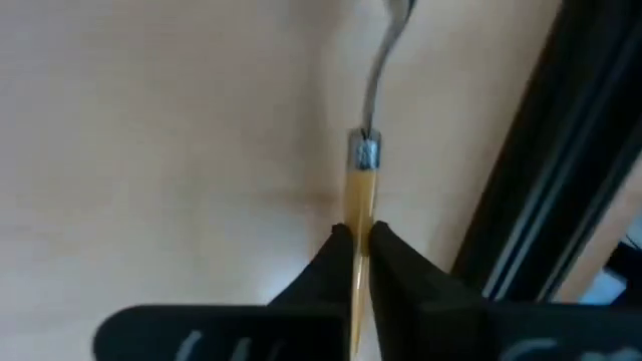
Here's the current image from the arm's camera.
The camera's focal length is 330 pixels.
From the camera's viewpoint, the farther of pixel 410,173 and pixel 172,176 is pixel 410,173.
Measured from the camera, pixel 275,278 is 5 inches away.
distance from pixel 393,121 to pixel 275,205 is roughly 2 inches
